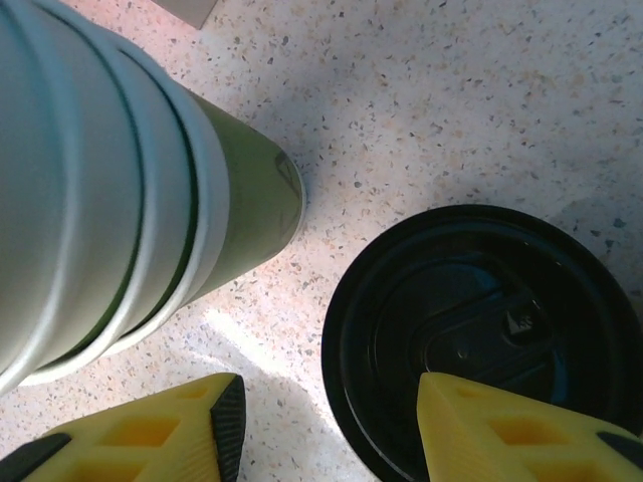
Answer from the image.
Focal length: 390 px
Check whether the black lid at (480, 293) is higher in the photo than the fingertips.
yes

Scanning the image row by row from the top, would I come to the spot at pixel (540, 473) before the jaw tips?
no

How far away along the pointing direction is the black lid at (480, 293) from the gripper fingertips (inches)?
1.5

